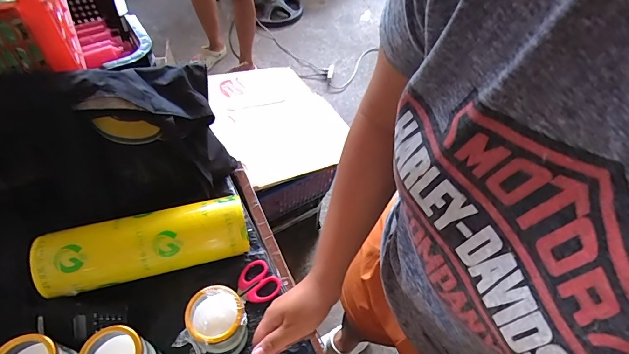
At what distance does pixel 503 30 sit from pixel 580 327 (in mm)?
161

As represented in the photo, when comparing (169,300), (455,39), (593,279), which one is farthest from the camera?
(169,300)

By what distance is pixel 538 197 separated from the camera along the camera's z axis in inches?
8.28

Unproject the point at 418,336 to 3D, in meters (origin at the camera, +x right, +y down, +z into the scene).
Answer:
(0.122, 0.187, 0.433)

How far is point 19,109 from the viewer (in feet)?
1.531

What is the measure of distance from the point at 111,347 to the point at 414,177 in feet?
1.247

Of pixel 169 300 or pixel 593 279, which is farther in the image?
pixel 169 300

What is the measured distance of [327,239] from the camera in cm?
42.9

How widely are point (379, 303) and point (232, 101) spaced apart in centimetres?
85.4

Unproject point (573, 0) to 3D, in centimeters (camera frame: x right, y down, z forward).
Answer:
(12.0, -8.2, 17.3)

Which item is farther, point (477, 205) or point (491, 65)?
point (477, 205)

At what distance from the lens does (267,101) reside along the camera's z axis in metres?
1.212

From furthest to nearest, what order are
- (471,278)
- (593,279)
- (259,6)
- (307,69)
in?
(259,6), (307,69), (471,278), (593,279)

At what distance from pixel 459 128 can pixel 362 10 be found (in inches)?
98.82

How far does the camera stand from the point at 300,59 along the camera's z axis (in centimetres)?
217.8

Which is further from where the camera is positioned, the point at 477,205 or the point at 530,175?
the point at 477,205

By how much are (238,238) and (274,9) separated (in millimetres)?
2219

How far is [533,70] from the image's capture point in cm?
19.5

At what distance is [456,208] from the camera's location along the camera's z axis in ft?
0.834

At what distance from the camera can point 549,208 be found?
0.676 feet

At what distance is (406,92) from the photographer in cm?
27.6

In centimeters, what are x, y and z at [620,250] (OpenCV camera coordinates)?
(14.4, 3.5, 17.4)

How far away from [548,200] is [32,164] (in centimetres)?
67.0
